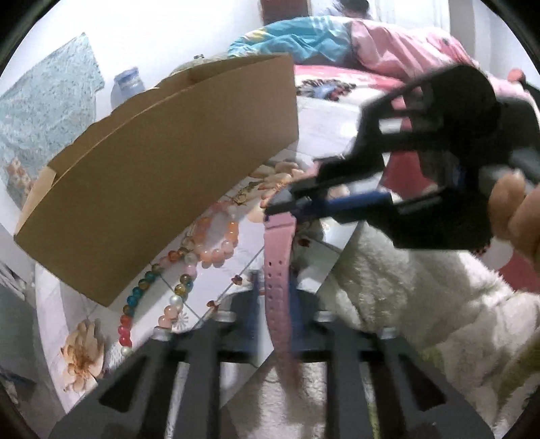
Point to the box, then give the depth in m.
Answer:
[162, 175], 0.139 m

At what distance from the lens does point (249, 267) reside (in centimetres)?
14.9

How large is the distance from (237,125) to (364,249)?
0.150 m

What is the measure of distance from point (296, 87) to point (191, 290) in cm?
38.3

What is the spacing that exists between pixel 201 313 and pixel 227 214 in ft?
0.296

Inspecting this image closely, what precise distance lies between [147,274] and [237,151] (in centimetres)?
13.7

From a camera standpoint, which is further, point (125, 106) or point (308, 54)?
point (308, 54)

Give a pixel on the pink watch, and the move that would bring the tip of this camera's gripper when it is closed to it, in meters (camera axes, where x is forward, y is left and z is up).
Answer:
(276, 270), offset (-0.033, -0.003, 0.015)

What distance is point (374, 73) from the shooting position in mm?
424

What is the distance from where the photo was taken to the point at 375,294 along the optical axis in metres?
0.127

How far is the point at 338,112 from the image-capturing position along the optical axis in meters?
0.261

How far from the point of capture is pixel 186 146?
0.144 metres

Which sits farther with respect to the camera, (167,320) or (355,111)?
(355,111)

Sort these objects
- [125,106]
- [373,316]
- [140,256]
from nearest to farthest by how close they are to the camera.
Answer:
[373,316] → [140,256] → [125,106]

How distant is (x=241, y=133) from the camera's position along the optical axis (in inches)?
6.96

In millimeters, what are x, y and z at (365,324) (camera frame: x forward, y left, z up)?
(116, -62, -63)

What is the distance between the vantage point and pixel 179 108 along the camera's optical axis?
12.2 cm

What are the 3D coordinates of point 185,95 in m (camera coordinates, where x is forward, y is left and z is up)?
(0.119, 0.062, 0.097)

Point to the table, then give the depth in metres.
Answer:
[243,256], 0.156 metres

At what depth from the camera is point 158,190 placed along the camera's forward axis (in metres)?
0.142
